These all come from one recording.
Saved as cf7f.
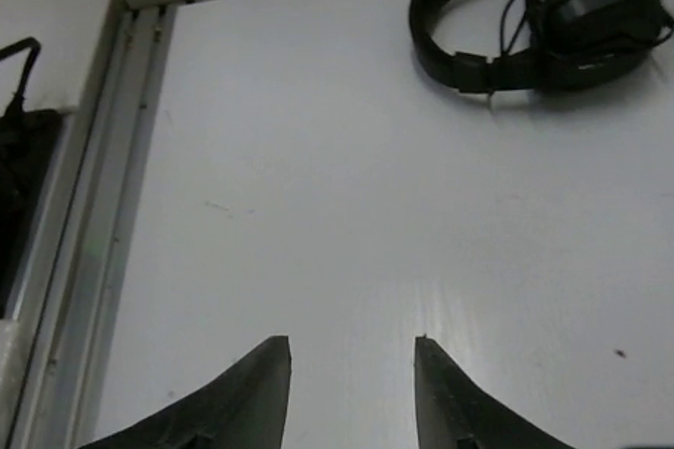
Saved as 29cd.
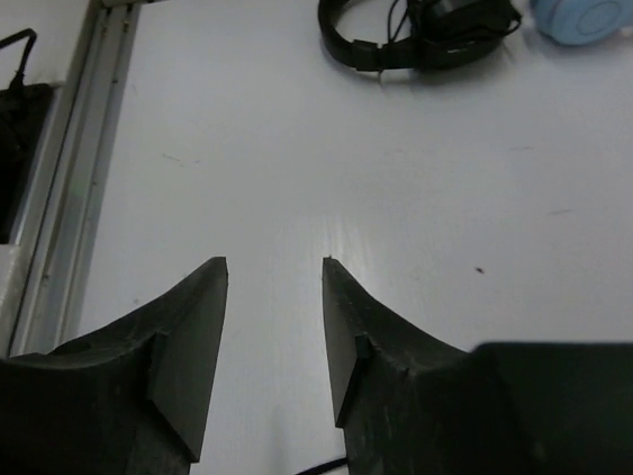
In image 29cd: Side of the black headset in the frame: right.
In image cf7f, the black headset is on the right.
